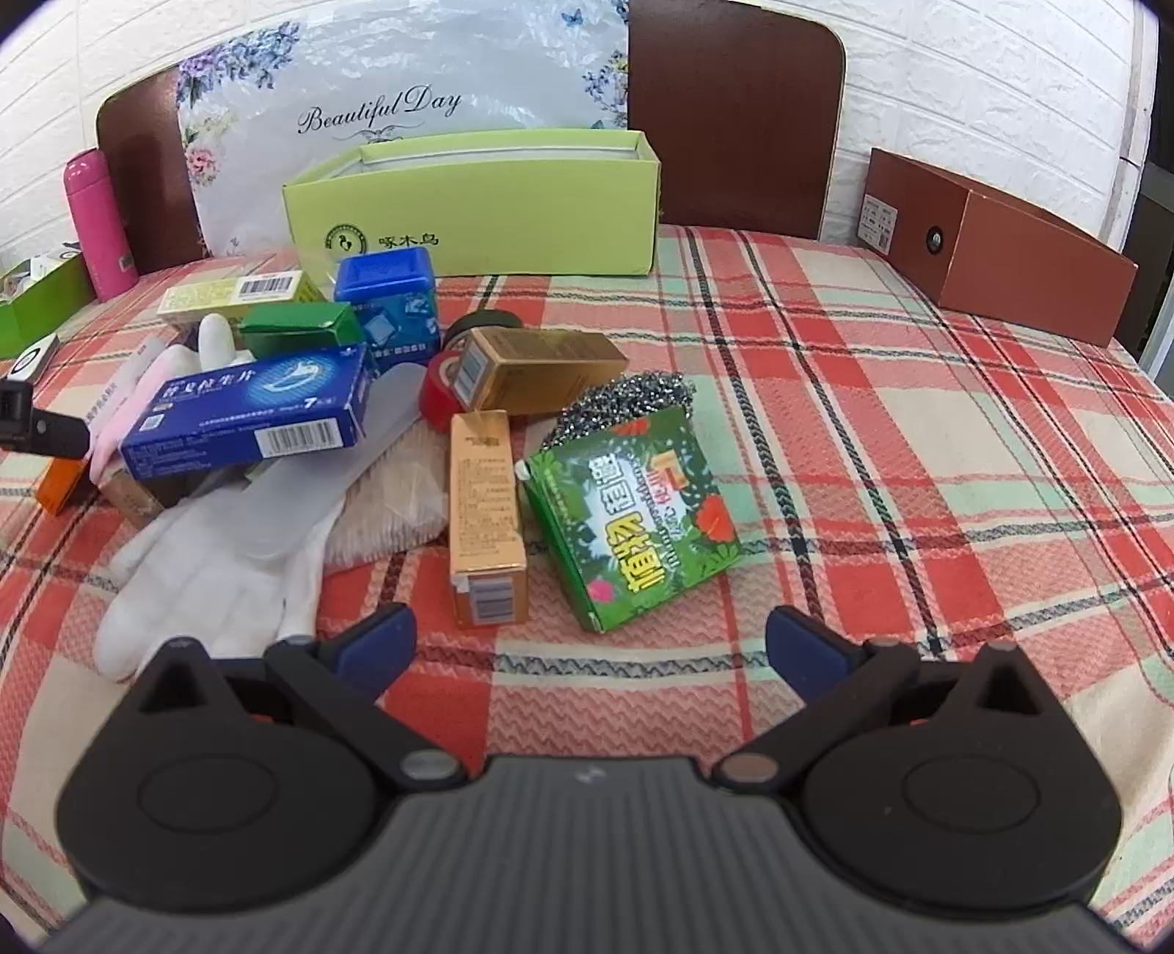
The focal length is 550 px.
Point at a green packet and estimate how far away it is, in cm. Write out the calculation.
Location: (629, 508)
Edge pixels: (597, 432), (667, 599)
Apparent size = sqrt((667 - 597)**2 + (599 - 432)**2) = 181 px
Physical size ~ 5.9 cm
Distance = focal length * physical size / apparent size = 550 * 5.9 / 181 = 17.9 cm
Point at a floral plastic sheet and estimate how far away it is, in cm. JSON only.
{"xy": [275, 100], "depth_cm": 38.0}
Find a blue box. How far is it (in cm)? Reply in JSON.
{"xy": [303, 402], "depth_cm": 18.1}
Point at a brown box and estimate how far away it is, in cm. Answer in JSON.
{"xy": [980, 249], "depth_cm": 33.5}
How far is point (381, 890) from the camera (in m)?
0.04
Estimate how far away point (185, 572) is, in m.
0.16
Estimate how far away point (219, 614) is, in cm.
15.5
